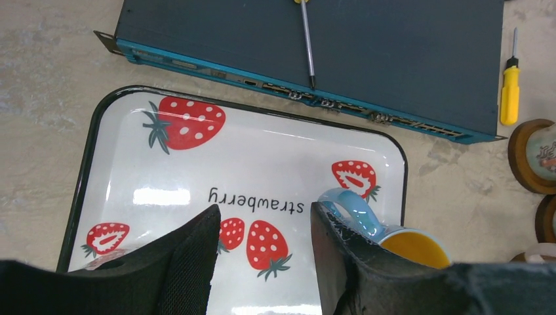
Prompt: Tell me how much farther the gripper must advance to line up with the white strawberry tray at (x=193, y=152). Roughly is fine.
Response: About 13 centimeters along the axis.

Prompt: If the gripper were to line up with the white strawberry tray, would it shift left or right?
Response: Should be left.

